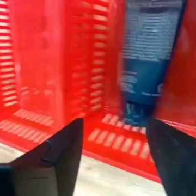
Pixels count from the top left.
You're trying to reach the dark blue packet near (x=148, y=60). Move left or right? -> Relative to my fingers, the dark blue packet near (x=148, y=60) is on my right.
How far in the gripper's pointing direction does the dark blue packet near (x=148, y=60) lie beyond the fingertips? -> The approach depth from the fingertips to the dark blue packet near (x=148, y=60) is about 1.4 inches.
In the camera on the hand, the dark blue packet near (x=148, y=60) is how much up or down from the gripper center line? -> To bring the jaws onto the dark blue packet near (x=148, y=60) vertically in the wrist view, the gripper should travel 1.4 inches up.
